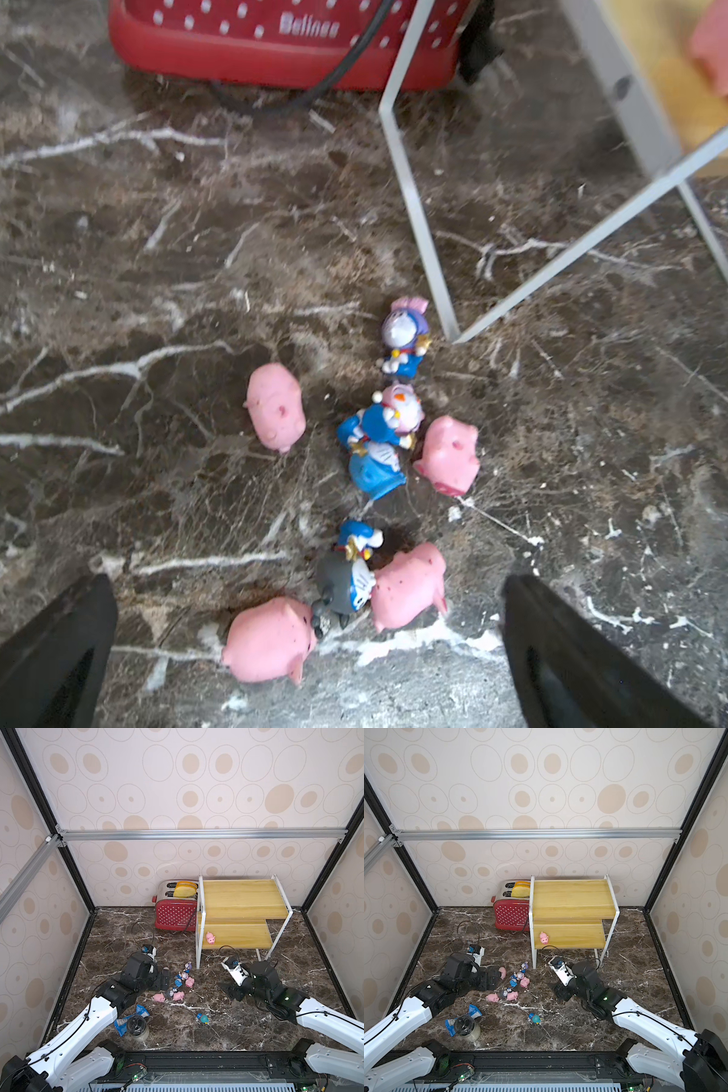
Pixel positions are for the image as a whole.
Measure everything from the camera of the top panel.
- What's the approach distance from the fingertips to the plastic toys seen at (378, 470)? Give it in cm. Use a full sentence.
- The plastic toys seen at (378, 470) lies ahead of the gripper tips, along the gripper axis, by 11.6 cm.
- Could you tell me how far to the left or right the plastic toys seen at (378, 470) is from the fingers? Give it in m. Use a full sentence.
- The off-center distance of the plastic toys seen at (378, 470) from the gripper centerline is 0.040 m to the right.
